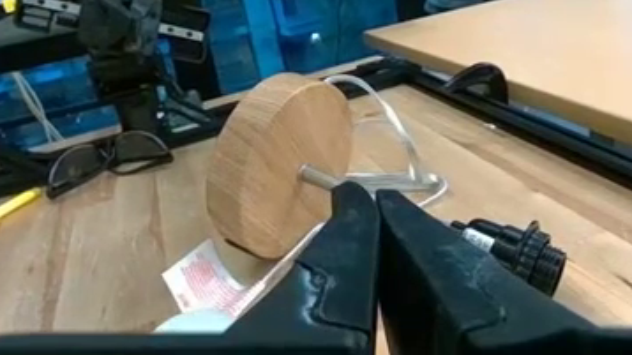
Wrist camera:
Relative to the camera, the disc sits at a depth of 41 centimetres.
The left-right offset of the disc with respect to the end effector is 4 centimetres to the left.
